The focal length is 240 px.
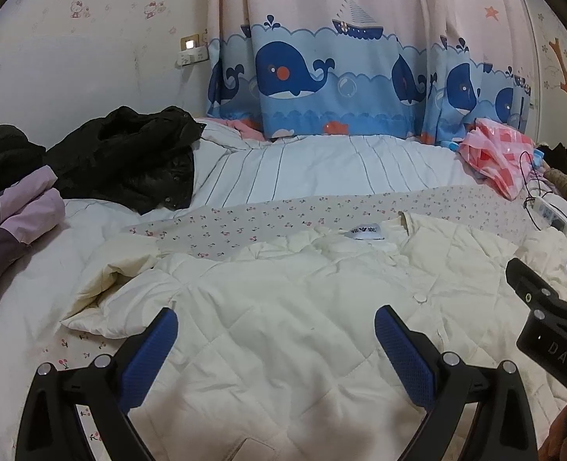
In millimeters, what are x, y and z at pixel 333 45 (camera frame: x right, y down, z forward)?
(200, -718, 720)

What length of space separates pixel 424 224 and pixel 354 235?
0.136 m

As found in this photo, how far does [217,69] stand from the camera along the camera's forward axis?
801 millimetres

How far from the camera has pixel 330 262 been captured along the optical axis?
10.00 inches

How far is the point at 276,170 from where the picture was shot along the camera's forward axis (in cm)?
65.6

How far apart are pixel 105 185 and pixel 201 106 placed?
26.58 inches

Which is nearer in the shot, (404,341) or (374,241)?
(404,341)

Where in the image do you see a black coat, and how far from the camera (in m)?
(134,156), 0.483 m

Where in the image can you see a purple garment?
(12,223)

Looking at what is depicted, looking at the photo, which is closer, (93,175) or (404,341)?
(404,341)

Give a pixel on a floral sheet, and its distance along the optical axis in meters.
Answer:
[314,215], 0.499 meters

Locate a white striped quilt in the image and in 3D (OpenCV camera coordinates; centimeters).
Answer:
(334, 168), at (14.1, -17.3, 65.4)

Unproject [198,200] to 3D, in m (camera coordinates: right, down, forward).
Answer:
(-0.216, -0.078, 0.587)

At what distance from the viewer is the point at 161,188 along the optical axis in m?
0.543

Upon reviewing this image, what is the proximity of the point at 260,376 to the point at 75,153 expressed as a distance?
0.625 meters

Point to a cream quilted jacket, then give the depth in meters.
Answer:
(283, 317), 0.196 meters

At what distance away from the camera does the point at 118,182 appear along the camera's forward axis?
0.490 meters

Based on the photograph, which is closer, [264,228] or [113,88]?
[264,228]

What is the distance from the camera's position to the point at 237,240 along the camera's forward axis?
17.41 inches

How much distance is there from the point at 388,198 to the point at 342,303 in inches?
16.20

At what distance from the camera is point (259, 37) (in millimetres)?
688

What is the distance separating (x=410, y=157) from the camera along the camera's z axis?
2.207 ft
